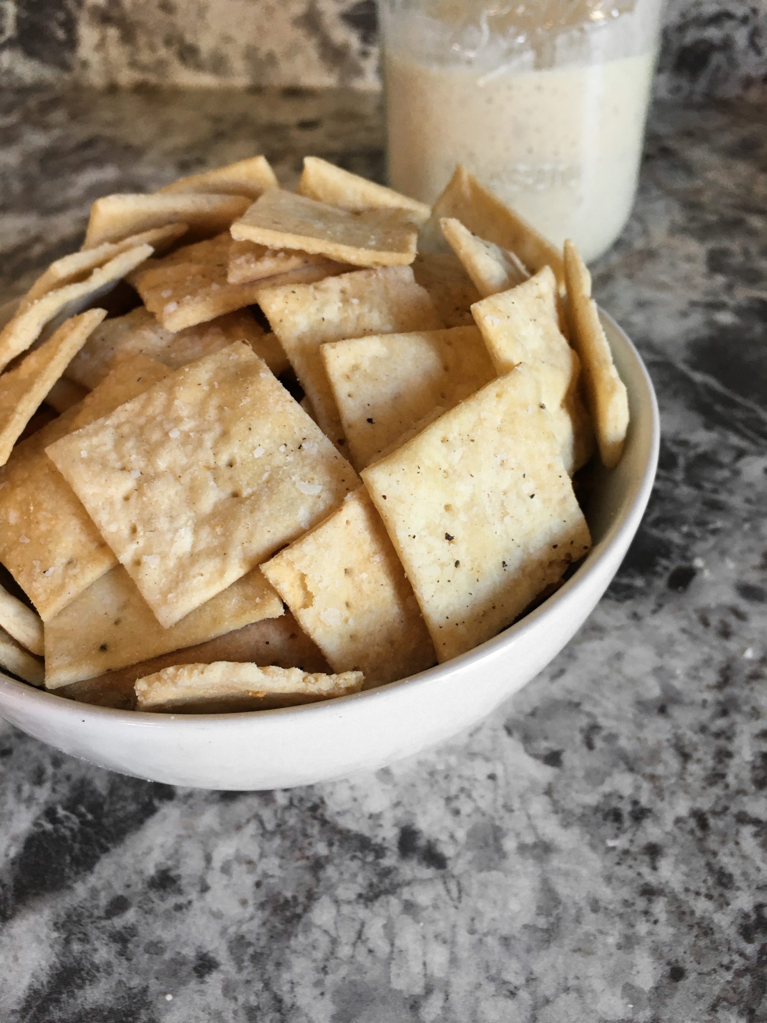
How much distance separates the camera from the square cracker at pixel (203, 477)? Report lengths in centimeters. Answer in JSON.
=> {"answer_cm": 26.3}
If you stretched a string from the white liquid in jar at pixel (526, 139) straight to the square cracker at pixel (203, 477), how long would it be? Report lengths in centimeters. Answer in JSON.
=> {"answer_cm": 15.9}
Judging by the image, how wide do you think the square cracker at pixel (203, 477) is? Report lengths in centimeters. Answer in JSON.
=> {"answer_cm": 4.3}
